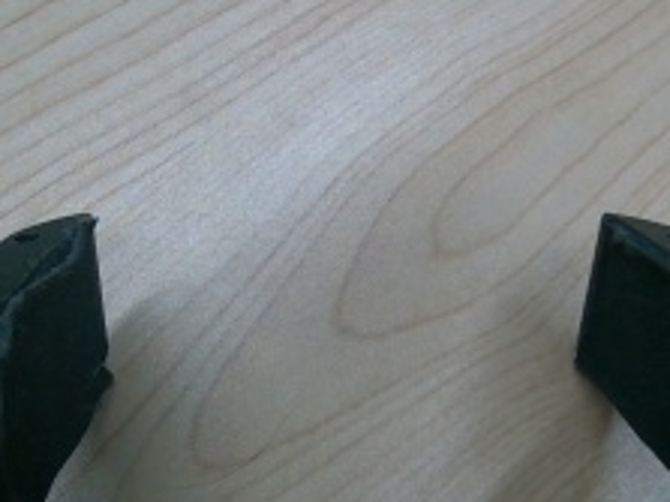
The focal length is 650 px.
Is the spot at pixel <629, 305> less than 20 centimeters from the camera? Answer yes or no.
Yes
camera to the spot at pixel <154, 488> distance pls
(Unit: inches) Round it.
About 4 inches
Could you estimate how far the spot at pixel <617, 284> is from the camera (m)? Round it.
About 0.09 meters
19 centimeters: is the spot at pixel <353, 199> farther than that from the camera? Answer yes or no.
No
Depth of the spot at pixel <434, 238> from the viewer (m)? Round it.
About 0.11 meters
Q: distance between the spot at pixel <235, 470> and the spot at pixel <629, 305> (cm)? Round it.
About 6 centimeters
